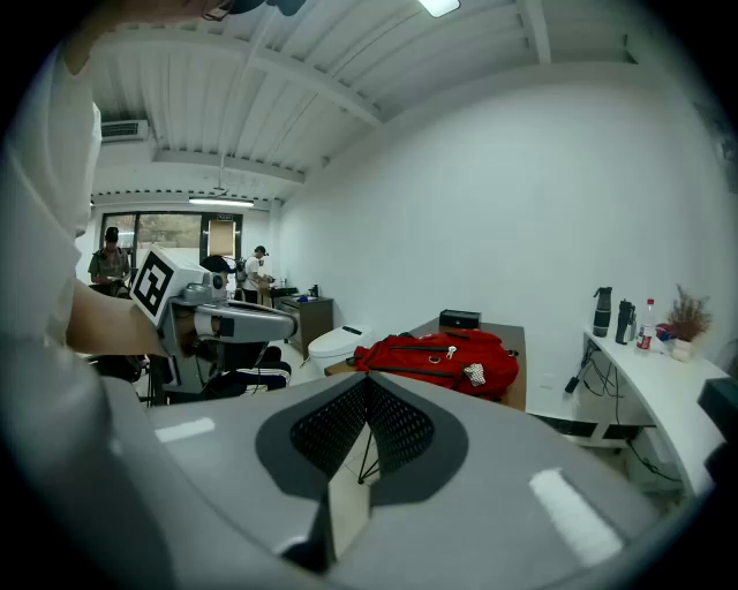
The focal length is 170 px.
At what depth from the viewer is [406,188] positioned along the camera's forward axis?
1.359m

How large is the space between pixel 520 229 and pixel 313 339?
233.3 centimetres

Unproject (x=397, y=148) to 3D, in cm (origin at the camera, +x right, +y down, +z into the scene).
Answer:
(25.9, -138.0, 136.4)

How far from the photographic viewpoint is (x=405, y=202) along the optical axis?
1.385 metres

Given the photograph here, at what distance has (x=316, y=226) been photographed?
2.447 meters

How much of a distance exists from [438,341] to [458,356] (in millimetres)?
77

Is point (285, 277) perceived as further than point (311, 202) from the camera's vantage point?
Yes

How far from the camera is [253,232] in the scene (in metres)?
3.688

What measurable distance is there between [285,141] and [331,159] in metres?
0.695

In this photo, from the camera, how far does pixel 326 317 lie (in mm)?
2270

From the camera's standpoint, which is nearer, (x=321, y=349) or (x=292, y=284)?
(x=321, y=349)

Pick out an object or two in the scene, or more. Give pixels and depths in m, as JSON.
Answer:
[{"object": "bag", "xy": [444, 355], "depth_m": 0.462}]

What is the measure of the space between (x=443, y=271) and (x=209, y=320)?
4.297ft

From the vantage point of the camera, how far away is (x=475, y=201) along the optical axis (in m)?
0.994

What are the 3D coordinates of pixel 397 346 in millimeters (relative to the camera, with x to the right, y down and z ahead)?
(90, 176, 560)

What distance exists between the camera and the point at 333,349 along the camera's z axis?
136.0 cm

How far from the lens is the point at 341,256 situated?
6.760 feet
